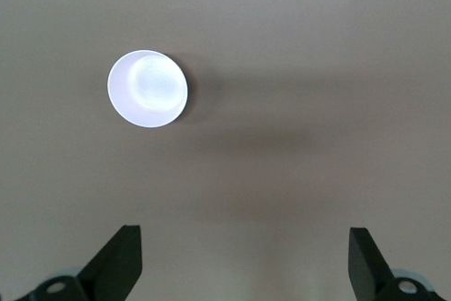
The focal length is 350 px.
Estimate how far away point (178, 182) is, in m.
0.614
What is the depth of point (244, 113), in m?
0.583
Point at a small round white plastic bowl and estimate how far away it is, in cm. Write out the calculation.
Location: (145, 85)
Endpoints: (107, 88), (186, 88)
Size in pixels = 186 − 107 = 79 px
Real size ≈ 11.9 cm
Distance = focal length × real size / size in pixels = 350 × 11.9 / 79 = 52.7 cm
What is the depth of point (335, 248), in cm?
65.5
